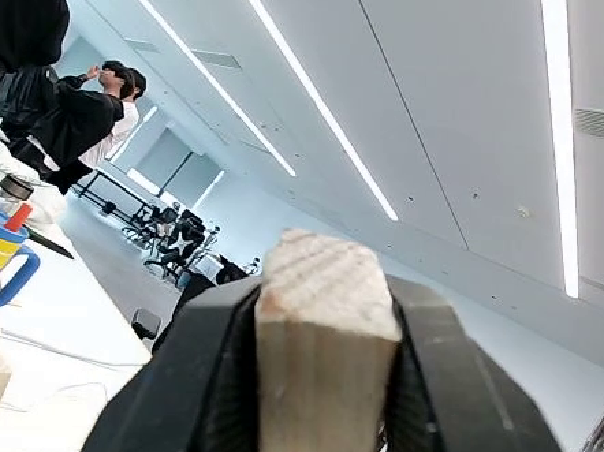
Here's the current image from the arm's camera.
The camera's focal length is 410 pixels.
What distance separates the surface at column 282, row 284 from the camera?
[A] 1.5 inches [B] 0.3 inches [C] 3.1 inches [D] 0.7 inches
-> [C]
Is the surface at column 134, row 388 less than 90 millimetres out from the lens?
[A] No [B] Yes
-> [B]
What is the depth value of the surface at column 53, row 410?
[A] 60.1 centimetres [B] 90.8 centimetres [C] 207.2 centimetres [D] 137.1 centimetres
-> [A]
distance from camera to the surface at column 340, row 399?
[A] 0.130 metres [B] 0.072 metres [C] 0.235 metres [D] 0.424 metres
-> [B]
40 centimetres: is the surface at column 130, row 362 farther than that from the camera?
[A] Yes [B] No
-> [A]
